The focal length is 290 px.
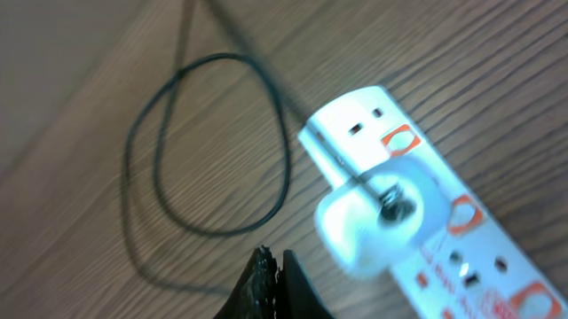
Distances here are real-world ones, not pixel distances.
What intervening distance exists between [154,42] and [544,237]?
377 mm

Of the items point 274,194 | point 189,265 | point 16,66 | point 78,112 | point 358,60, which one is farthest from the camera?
point 78,112

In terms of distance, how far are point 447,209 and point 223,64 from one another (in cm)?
22.5

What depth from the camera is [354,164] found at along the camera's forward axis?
190mm

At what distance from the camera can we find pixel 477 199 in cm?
18.0

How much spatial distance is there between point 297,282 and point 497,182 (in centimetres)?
16.8

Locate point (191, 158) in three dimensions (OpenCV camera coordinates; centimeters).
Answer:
(-8.9, 0.0, 28.5)

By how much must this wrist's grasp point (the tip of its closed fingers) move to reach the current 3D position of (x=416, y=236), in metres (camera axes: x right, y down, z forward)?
(0.067, 0.004, 0.048)

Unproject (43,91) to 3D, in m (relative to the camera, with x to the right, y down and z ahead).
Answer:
(-0.305, -0.086, 0.366)

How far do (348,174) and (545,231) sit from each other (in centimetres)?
11.6

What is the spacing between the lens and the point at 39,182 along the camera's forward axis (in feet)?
1.320

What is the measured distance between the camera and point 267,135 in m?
0.249

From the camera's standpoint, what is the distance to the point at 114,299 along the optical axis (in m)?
0.317

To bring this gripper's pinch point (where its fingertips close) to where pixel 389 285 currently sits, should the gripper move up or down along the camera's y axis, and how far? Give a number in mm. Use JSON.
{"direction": "down", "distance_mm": 53}

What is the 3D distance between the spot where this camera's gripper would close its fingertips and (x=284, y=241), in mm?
144

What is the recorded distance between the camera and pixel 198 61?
290 millimetres

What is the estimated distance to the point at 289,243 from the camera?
23.2 cm

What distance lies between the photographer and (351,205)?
0.157m

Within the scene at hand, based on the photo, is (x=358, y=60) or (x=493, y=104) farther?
(x=358, y=60)

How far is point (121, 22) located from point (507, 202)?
41.5 cm

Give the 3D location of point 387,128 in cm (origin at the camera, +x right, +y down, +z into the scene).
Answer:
(6.8, -1.9, 18.3)

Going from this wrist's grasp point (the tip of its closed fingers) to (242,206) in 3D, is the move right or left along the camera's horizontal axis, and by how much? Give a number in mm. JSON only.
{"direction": "left", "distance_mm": 34}

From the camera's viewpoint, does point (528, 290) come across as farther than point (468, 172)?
No

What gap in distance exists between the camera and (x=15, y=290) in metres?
0.405

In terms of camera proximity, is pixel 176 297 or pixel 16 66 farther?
pixel 16 66

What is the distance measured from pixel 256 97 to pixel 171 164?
0.115 meters

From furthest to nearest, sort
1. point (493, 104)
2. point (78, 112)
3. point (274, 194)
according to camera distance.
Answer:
point (78, 112)
point (274, 194)
point (493, 104)
